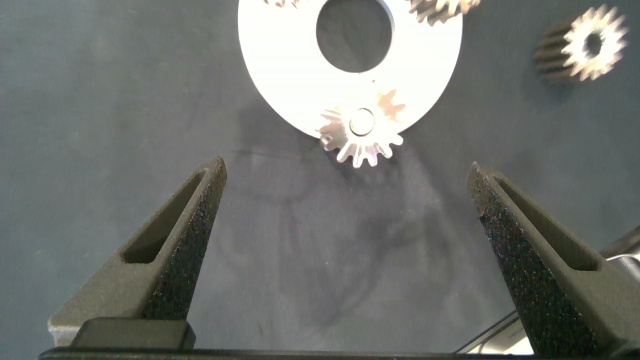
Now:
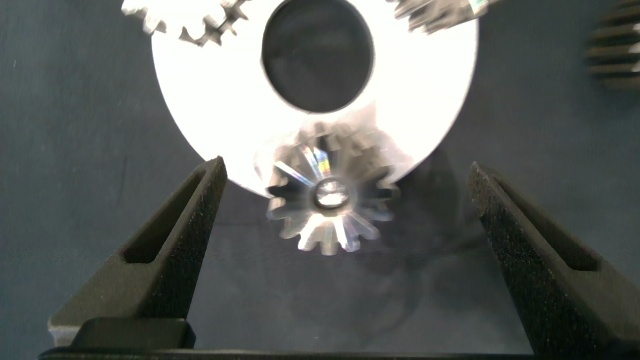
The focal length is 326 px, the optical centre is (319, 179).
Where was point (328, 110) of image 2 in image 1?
[357, 71]
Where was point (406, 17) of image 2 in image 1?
[415, 12]
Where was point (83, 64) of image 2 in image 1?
[183, 17]
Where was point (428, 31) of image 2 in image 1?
[429, 24]
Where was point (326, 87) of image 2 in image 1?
[357, 56]
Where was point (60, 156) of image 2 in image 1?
[150, 85]
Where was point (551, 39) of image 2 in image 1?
[512, 42]
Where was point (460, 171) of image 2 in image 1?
[446, 131]
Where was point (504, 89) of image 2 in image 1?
[479, 73]
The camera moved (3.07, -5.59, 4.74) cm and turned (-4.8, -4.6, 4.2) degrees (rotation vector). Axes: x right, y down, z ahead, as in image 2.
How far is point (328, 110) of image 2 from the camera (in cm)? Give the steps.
In image 1: (357, 71)
Lens distortion: small
Corrected for the turn = (357, 71) rotated by (4.8, 4.6, -4.2) degrees = (376, 35)
Shift in y = 35 - 110 = -75 px
Pixels from centre = 35 - 179 = -144 px
Depth = (focal length * move down - pixels from centre * move ahead) / shift = (326 * (-5.59) - (-144) * 4.74) / (-75) = (-1822.34 - (-682.56)) / (-75) = -1139.78 / (-75) = 15.2 cm
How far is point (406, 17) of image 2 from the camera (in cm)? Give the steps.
In image 1: (415, 12)
Lens distortion: small
Corrected for the turn = (415, 12) rotated by (4.8, 4.6, -4.2) degrees = (435, -38)
Shift in y = -38 - 17 = -55 px
Pixels from centre = -38 - 179 = -217 px
Depth = (focal length * move down - pixels from centre * move ahead) / shift = (326 * (-5.59) - (-217) * 4.74) / (-55) = (-1822.34 - (-1028.58)) / (-55) = -793.76 / (-55) = 14.4 cm
